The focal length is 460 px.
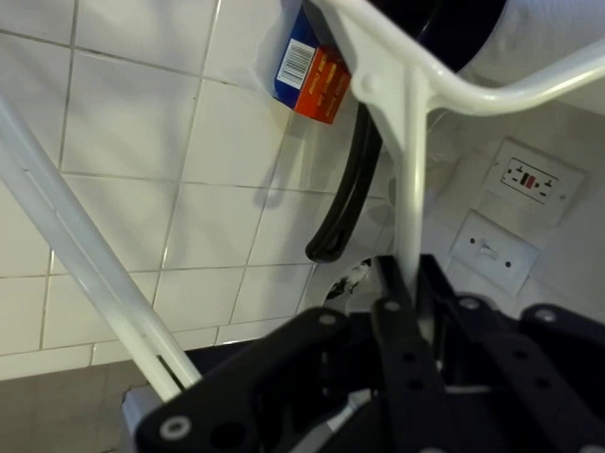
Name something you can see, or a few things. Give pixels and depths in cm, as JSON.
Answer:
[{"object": "white rod", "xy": [411, 170], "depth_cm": 15.5}]

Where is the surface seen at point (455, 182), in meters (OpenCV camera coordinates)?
(0.216, -0.062, 0.644)

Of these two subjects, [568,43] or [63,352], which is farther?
[63,352]

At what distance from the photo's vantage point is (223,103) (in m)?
0.486

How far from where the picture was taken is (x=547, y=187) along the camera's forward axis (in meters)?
0.536

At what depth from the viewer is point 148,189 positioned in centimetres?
49.1

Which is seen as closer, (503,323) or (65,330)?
(503,323)

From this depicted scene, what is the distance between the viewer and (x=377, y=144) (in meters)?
0.406

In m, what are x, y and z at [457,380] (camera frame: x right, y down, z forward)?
(0.042, 0.041, 0.122)

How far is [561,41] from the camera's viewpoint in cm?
40.4

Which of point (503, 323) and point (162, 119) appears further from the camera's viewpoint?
point (162, 119)

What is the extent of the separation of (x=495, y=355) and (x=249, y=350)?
0.054m

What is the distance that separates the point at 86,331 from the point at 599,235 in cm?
58.4

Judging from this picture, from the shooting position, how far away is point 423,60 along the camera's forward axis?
14.4 cm

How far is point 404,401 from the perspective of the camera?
0.082 m

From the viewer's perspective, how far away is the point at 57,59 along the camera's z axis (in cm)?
39.2

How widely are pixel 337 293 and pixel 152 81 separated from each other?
1.384 ft

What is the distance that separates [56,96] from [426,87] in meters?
0.366
